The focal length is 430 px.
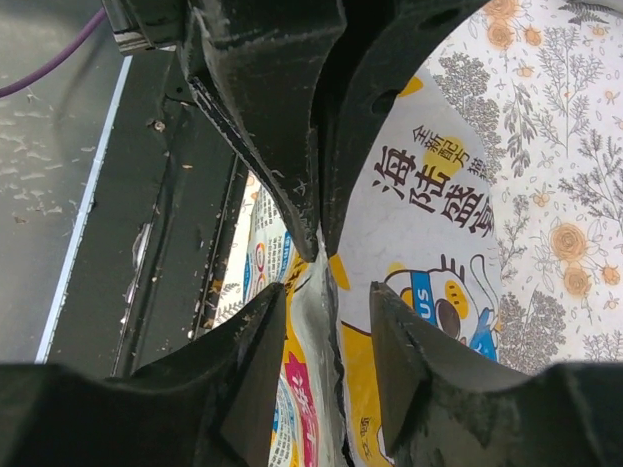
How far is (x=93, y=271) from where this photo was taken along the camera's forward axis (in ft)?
1.323

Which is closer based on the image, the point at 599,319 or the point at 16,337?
the point at 16,337

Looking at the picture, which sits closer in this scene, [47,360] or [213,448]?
[213,448]

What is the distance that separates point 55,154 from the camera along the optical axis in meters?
0.420

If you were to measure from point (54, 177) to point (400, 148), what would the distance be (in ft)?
1.146

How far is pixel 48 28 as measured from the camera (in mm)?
444

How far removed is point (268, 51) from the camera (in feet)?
0.232

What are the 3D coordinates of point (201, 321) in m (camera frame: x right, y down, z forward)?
(-0.102, 0.082, 0.406)

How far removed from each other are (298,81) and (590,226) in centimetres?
46.4

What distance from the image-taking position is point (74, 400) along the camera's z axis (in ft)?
0.118

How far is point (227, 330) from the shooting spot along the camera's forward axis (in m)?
0.100

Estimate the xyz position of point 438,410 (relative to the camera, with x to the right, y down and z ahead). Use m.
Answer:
(0.017, 0.023, 0.056)

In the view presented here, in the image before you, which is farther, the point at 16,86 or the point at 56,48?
the point at 56,48

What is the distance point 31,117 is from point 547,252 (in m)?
0.528

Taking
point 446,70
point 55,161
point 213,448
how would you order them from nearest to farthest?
point 213,448 < point 55,161 < point 446,70

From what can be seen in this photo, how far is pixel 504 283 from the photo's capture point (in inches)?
16.73

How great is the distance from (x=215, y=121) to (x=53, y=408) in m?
0.140

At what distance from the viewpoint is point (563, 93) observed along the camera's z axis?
18.29 inches

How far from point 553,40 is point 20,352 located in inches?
24.71

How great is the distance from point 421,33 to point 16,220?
0.438m

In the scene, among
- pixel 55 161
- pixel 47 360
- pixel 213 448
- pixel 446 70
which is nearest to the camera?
pixel 213 448

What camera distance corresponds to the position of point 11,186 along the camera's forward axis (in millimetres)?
412

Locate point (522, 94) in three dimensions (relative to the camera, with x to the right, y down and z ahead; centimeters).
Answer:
(23.0, -15.2, 46.2)
